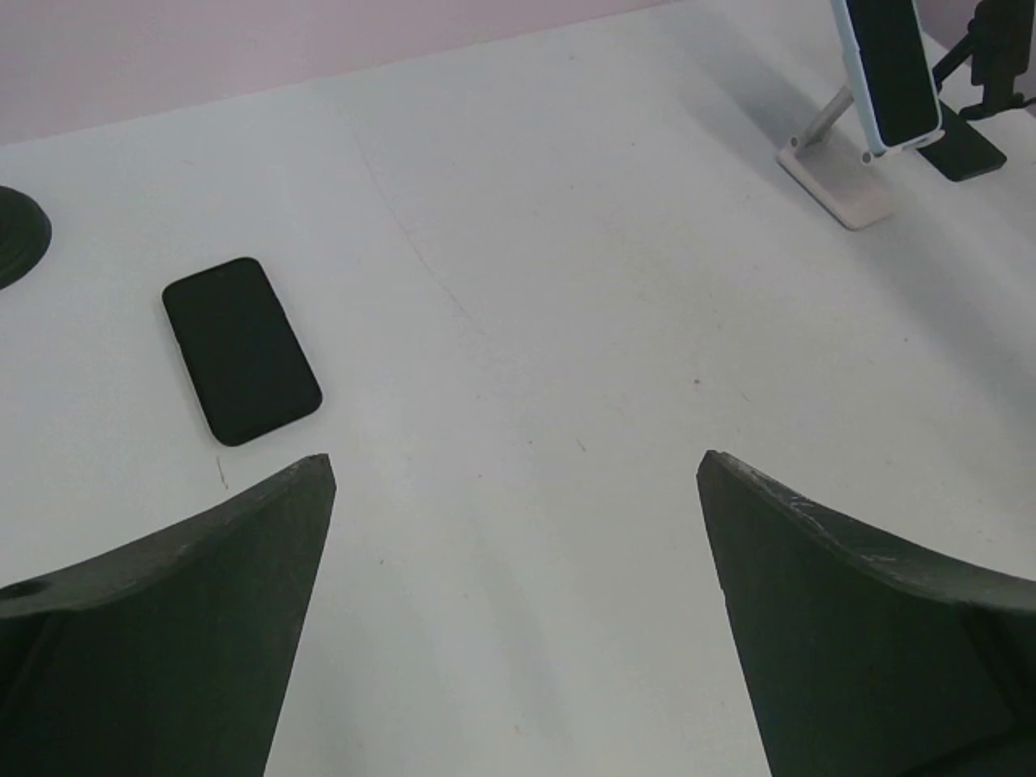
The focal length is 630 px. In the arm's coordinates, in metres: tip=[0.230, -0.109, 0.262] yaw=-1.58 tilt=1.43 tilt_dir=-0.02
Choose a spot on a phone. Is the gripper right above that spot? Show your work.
Phone: pixel (253, 379)
Spot straight below the gripper: (500, 652)
Offset right in the picture: about -0.173 m
Offset up in the picture: about 0.173 m
Picture right, in the arm's axes = (cos(yaw), sin(yaw)) = (cos(-1.58), sin(-1.58)) = (-0.009, -1.000)
Picture up, in the arm's axes = (-sin(yaw), cos(yaw)) = (1.000, -0.009)
Move = offset right * picture right + offset up * picture up = -0.173 * (-0.009, -1.000) + 0.173 * (1.000, -0.009) = (0.175, 0.171) m
Target = tip + move = (0.230, -0.109) + (0.175, 0.171) = (0.405, 0.062) m
Distance to move = sqrt(0.175^2 + 0.171^2) = 0.245 m
Lined up (within 0.02 m)? 0.245 >= 0.02, so no
